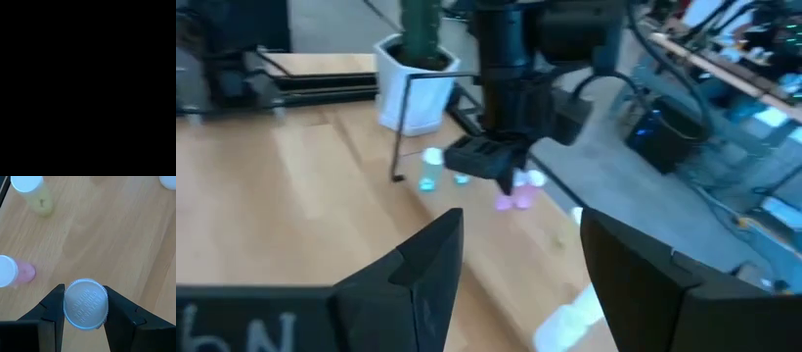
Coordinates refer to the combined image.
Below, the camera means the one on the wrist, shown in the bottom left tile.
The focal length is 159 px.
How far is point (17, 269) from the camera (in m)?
0.13
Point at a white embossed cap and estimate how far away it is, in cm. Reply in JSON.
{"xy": [85, 304], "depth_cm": 8.8}
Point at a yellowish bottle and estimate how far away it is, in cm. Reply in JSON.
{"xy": [33, 190], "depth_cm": 13.1}
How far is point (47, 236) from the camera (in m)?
0.19
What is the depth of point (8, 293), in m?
0.19
